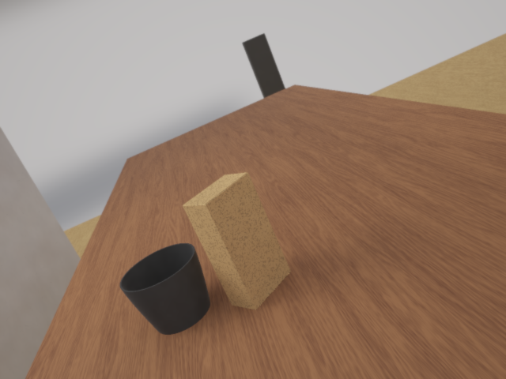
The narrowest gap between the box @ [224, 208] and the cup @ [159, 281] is 0.6 in.
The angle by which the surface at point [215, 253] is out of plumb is 0°.
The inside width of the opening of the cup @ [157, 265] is 2.6 in.
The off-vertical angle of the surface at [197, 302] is 11°.
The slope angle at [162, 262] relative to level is 82°.
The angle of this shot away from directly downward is 72°.
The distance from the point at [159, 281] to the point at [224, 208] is 4.8 in.
